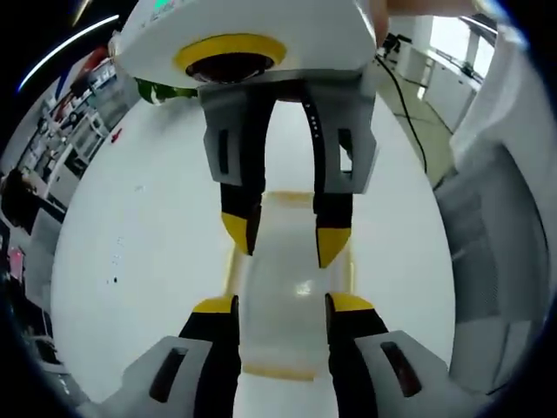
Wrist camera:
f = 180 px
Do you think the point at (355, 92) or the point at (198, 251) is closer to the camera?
point at (355, 92)
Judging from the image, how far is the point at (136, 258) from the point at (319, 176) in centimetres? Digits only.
33.8
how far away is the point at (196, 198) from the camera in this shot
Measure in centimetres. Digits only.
29.3
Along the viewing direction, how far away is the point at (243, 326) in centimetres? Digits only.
19.4
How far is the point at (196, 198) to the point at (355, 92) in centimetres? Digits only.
29.4
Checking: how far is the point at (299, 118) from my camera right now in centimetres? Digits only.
37.2
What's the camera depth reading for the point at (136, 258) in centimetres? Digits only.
24.6
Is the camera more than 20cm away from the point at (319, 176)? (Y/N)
N
